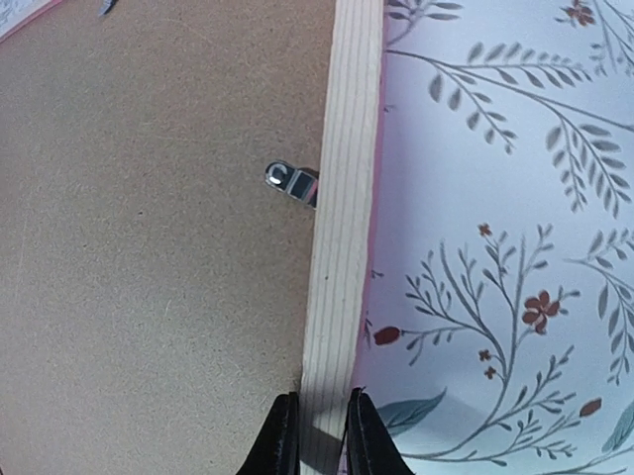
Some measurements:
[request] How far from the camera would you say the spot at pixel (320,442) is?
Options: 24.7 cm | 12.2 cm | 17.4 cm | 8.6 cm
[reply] 8.6 cm
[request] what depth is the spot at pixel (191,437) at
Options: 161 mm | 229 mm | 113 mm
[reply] 113 mm
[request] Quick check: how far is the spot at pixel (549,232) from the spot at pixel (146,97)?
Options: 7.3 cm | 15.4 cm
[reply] 15.4 cm
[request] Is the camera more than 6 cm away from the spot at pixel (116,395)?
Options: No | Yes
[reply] Yes
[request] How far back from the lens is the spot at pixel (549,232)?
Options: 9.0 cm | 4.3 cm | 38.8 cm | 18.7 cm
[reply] 9.0 cm
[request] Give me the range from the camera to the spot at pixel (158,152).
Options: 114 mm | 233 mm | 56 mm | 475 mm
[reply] 114 mm
